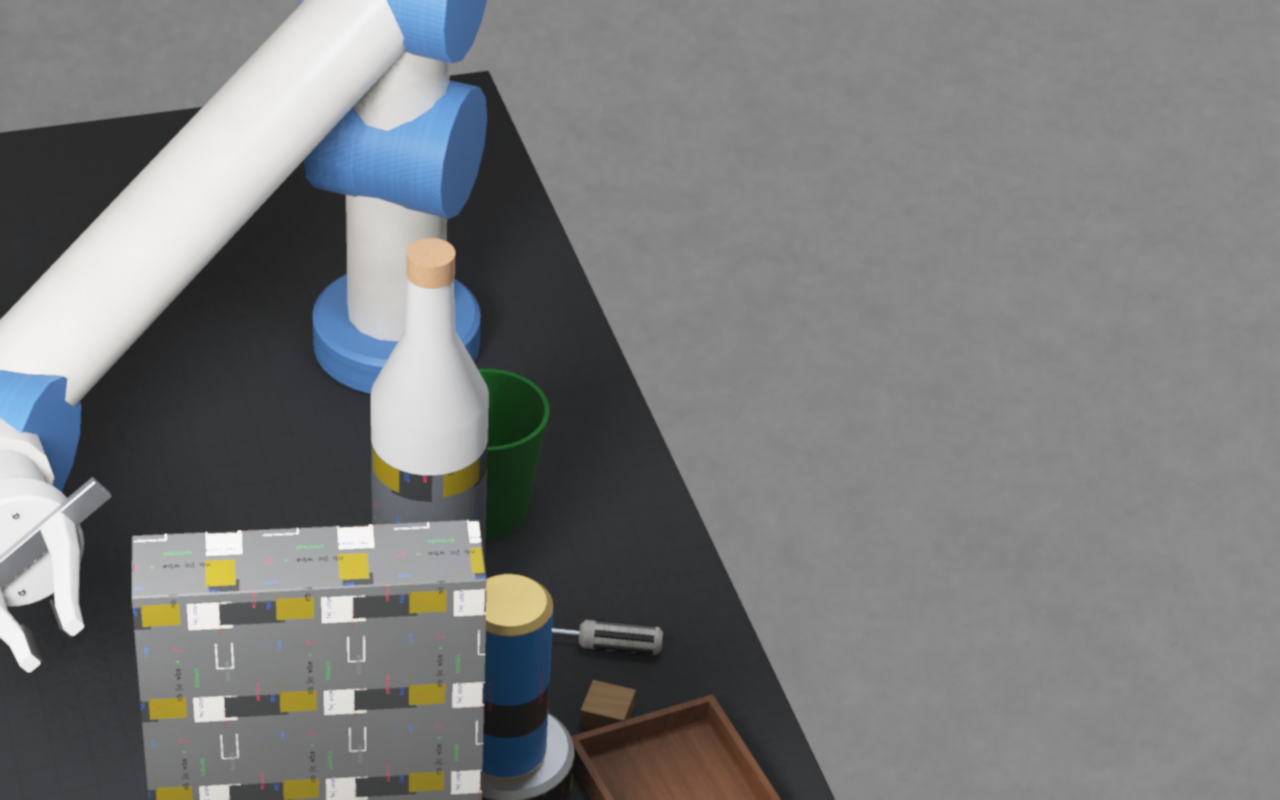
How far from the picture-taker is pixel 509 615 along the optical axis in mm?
1756

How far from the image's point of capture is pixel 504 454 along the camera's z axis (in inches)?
78.34

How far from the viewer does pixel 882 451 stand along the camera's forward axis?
3366mm

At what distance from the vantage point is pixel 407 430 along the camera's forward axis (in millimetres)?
1856

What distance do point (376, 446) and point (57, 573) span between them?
0.256 meters

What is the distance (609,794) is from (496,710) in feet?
0.356

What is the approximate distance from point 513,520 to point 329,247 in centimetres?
36.3

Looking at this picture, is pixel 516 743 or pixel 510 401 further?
pixel 510 401

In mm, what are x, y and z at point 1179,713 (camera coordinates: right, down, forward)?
(568, 330, 3066)

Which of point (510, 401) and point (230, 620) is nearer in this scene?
point (230, 620)

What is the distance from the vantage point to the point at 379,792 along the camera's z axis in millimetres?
1713

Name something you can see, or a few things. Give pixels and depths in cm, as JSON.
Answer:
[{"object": "screwdriver", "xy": [618, 637], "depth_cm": 196.1}, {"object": "block", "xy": [606, 705], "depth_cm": 191.5}]

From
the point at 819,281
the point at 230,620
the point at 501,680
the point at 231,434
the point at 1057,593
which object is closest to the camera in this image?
the point at 230,620

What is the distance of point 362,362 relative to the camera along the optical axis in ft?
7.049

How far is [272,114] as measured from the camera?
75.95 inches

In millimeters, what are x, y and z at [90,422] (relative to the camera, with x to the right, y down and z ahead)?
(-402, 16, 2129)

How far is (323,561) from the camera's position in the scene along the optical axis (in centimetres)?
161.7

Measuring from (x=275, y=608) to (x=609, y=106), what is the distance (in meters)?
2.332
